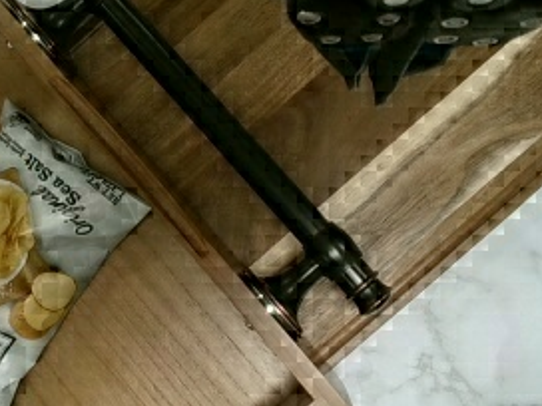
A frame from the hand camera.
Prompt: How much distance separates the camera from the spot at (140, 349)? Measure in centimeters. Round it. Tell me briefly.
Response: Depth: 42 centimetres.

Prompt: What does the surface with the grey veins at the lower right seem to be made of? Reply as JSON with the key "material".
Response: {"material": "marble or a marble-look material"}

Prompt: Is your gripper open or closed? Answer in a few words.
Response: Can't tell from this view

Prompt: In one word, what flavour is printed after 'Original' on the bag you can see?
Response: Salt

